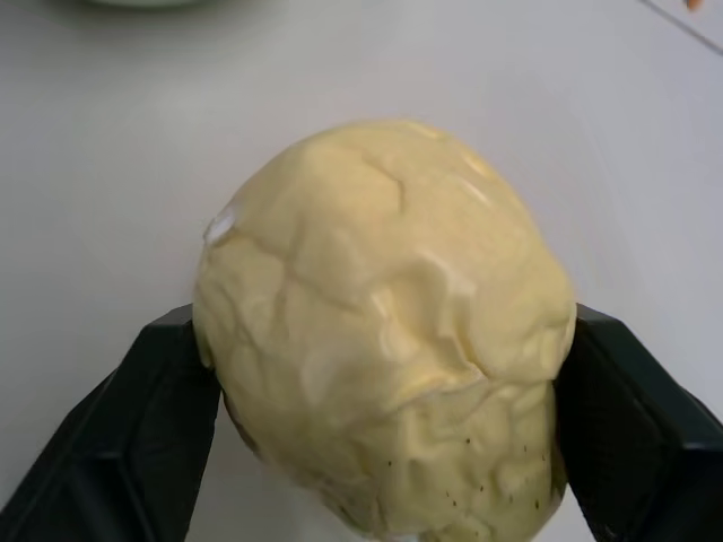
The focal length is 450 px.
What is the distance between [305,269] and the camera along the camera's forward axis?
2.40 inches

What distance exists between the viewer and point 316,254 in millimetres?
61

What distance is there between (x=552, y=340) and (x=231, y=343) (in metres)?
0.049

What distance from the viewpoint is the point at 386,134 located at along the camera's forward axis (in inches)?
2.79

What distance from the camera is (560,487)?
0.075 meters

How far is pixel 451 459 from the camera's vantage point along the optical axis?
61 mm

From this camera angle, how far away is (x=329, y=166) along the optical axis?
0.213 feet

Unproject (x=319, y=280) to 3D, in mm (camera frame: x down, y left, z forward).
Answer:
(1, 5, 60)

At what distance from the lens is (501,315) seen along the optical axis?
63mm

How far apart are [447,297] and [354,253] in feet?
0.046

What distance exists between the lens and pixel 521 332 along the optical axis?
64mm

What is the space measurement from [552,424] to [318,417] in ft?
0.130

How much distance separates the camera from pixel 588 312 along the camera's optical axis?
7.6cm

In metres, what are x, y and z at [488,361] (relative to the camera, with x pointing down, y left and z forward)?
(0.013, -0.018, 0.062)

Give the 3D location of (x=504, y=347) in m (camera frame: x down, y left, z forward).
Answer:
(0.011, -0.021, 0.063)

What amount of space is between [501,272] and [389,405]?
0.025 metres
